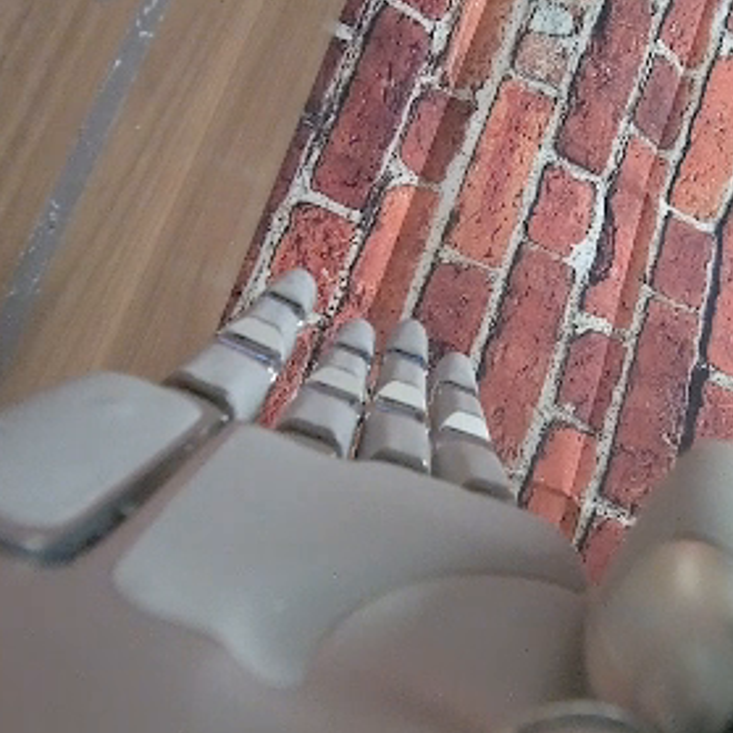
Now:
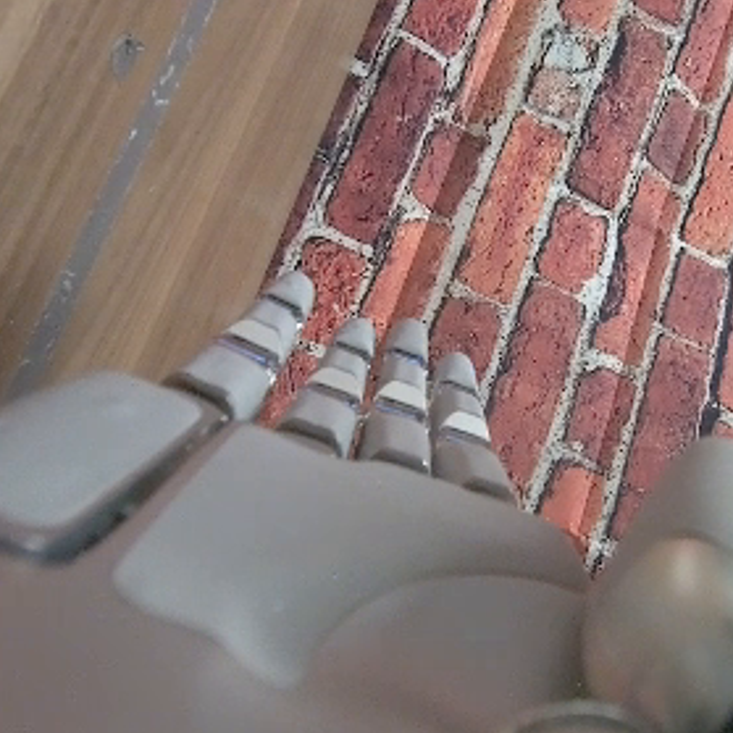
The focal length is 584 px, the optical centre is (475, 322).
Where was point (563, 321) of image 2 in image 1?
[552, 285]
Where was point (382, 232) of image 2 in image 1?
[370, 197]
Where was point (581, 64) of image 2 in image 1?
[567, 29]
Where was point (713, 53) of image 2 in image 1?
[697, 19]
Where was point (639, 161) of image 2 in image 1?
[626, 126]
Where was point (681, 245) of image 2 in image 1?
[668, 209]
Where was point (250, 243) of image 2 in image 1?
[236, 207]
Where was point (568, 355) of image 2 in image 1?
[558, 319]
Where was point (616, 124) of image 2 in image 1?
[602, 90]
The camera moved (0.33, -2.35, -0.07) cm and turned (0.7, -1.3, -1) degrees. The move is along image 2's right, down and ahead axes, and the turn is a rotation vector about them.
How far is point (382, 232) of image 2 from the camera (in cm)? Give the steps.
Same point in image 1: (370, 197)
Lens distortion: small, but non-square pixels can throw off triangulation
Estimated depth: about 53.9 cm
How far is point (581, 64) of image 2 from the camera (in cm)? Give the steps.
Same point in image 1: (567, 29)
Lens distortion: small, but non-square pixels can throw off triangulation
Estimated depth: about 59.9 cm
